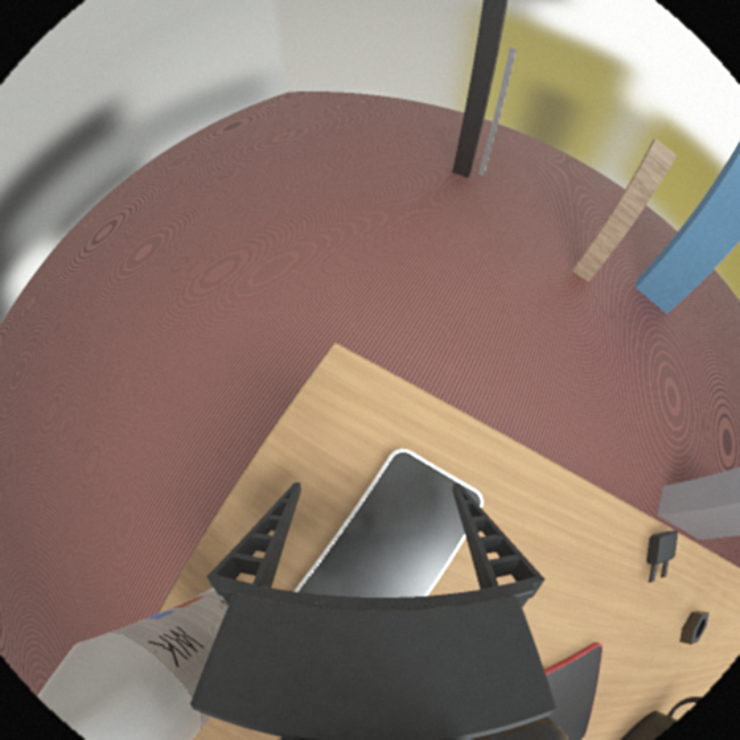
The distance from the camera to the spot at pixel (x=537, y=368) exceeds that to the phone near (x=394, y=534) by 971 mm.
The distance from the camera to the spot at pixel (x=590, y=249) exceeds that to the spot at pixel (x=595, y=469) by 272 mm.
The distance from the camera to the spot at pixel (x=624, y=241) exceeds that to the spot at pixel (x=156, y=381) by 547 mm.
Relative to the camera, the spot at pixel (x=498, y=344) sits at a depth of 1169 mm.
